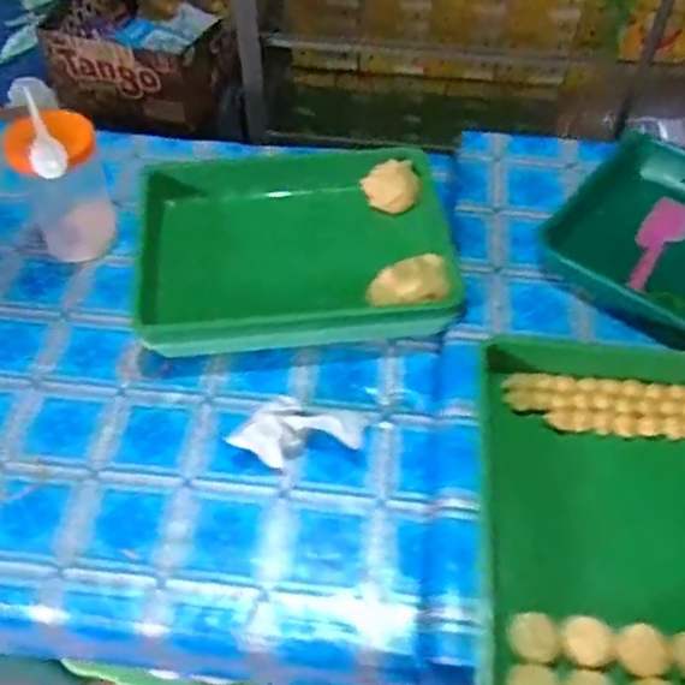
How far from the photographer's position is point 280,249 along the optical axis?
36.11 inches

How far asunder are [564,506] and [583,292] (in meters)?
0.248

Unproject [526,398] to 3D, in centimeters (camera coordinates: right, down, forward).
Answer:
(17.8, 5.4, 70.0)

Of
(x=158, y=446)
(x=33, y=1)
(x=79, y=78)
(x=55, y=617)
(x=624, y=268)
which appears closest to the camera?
(x=55, y=617)

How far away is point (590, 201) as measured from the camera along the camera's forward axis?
85.5 cm

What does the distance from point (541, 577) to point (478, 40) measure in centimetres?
121.2

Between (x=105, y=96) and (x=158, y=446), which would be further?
(x=105, y=96)

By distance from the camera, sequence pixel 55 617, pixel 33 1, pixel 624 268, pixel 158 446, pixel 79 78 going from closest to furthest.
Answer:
pixel 55 617 < pixel 158 446 < pixel 624 268 < pixel 79 78 < pixel 33 1

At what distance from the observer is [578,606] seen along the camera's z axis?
63.1 centimetres

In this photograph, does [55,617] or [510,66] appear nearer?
[55,617]

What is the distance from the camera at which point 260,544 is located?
2.197 ft

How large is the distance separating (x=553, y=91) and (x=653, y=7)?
0.285 m

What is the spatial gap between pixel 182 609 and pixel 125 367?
0.273m

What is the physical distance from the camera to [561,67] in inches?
58.11

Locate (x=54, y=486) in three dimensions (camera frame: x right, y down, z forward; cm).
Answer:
(-27.7, 13.8, 69.8)

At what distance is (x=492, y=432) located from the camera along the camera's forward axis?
685 millimetres

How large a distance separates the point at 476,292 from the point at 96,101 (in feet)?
3.258

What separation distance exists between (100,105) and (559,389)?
3.733 ft

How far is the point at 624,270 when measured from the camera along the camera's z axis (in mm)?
841

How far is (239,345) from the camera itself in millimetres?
784

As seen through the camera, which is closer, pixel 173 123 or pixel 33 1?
pixel 173 123

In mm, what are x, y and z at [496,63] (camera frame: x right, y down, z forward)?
(327, -592, 1533)

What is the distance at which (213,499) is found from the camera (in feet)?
2.277
